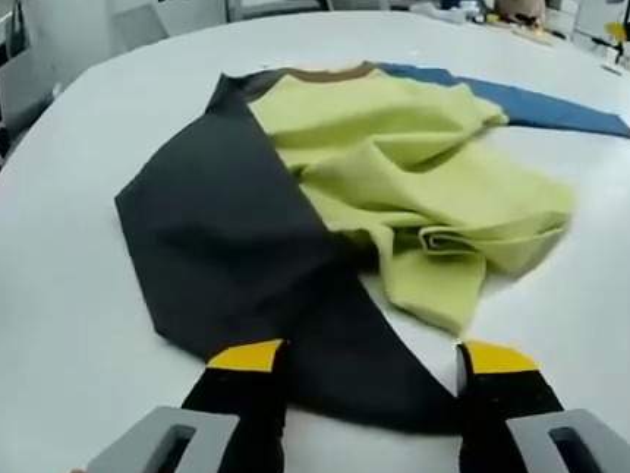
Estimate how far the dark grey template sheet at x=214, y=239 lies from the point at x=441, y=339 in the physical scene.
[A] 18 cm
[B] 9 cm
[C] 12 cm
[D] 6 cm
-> C
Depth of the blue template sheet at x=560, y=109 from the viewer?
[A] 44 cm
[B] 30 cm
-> B
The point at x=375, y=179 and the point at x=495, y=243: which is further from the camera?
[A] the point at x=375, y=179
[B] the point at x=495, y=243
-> A
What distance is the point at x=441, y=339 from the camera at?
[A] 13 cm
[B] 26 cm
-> A
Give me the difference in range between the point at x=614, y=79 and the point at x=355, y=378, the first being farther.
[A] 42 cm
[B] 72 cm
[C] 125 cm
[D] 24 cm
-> A
